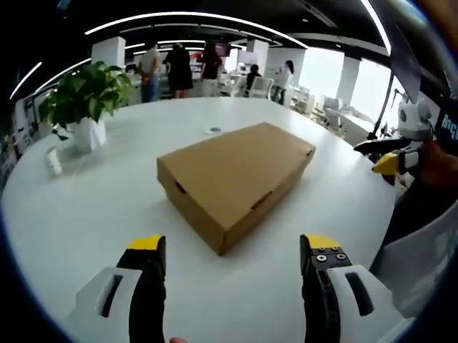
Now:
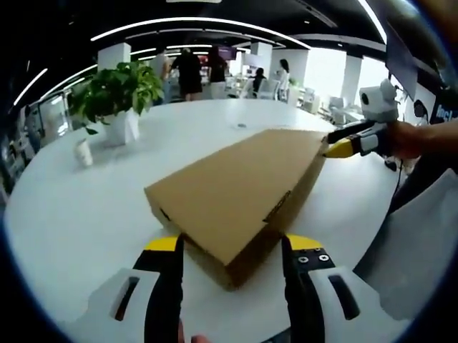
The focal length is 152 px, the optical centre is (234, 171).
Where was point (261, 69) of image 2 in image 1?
[256, 67]
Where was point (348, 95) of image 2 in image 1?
[344, 96]
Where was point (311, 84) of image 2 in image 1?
[306, 84]
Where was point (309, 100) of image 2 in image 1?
[303, 100]
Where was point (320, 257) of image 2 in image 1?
on the gripper
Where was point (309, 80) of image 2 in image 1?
[304, 79]
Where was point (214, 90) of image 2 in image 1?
[205, 87]
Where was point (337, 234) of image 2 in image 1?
hidden
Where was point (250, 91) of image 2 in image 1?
[242, 89]
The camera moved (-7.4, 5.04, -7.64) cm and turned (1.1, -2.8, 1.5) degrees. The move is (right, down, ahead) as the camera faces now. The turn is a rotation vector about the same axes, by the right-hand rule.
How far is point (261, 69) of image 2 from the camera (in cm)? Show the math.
In image 1: (256, 67)
Lens distortion: too large to triangulate
Estimated depth ≈ 279.1 cm
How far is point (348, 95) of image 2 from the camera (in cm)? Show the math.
In image 1: (344, 96)
Lens distortion: too large to triangulate
Estimated depth ≈ 337.5 cm
